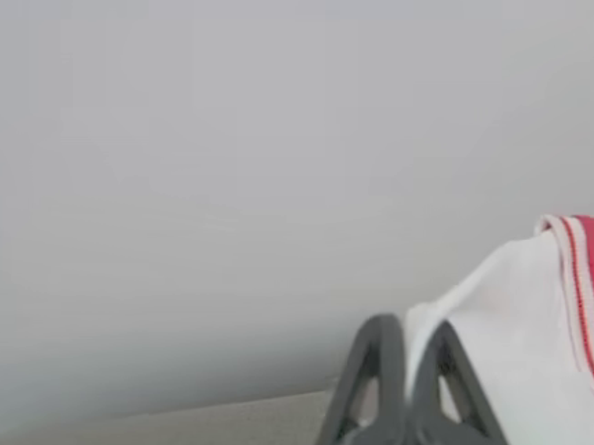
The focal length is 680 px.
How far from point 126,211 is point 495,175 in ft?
0.937

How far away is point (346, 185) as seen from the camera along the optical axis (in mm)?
523

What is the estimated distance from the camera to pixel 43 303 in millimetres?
625

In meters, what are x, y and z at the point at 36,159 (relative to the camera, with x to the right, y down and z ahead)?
(-0.181, -0.044, 0.516)

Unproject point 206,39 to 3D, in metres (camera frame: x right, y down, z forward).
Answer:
(-0.056, -0.115, 0.446)

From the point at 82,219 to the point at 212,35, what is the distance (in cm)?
19.6

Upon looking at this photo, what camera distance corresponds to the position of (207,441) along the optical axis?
20.69 inches

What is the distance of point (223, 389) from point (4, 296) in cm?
22.0

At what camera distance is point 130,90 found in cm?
47.5

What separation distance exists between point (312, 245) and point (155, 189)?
131mm

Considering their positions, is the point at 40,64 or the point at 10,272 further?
the point at 10,272

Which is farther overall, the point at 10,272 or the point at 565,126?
the point at 10,272

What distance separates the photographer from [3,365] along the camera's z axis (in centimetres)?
69.3

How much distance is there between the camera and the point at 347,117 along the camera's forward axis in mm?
480

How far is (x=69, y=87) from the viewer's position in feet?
1.555

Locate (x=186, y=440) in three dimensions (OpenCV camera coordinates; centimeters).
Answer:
(-8.2, 16.6, 53.0)

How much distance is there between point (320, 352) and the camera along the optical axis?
2.194 feet

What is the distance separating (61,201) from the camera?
1.780 feet

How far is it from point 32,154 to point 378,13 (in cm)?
26.4

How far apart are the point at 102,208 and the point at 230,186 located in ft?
0.329
